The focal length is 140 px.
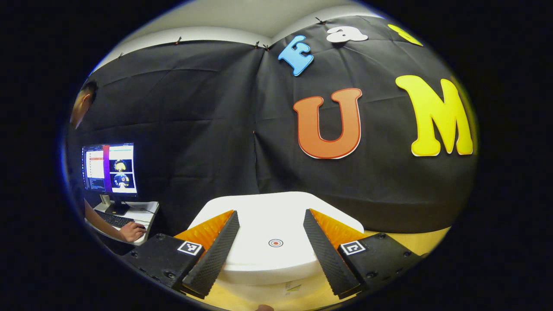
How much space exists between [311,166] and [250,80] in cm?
72.6

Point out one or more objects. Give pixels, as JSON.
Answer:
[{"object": "lit monitor", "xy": [109, 168]}, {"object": "keyboard", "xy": [113, 219]}]

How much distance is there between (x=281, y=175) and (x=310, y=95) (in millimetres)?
461

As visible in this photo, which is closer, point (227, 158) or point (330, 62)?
point (330, 62)

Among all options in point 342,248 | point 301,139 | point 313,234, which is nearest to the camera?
point 342,248

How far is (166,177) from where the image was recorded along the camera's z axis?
647 mm

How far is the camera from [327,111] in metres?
0.48

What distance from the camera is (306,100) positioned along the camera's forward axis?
55.2cm

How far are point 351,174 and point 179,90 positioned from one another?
3.297ft

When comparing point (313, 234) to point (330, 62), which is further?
point (330, 62)

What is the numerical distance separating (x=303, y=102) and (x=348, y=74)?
256 mm

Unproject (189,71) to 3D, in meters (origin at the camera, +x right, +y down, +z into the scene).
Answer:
(-0.541, -0.629, 0.579)

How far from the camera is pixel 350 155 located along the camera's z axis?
41.5cm

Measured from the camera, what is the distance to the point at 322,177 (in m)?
0.51

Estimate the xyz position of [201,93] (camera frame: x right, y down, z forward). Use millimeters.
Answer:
(-439, -448, 664)

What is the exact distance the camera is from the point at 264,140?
2.475 feet

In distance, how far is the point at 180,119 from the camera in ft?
2.10

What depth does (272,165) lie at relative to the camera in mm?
738
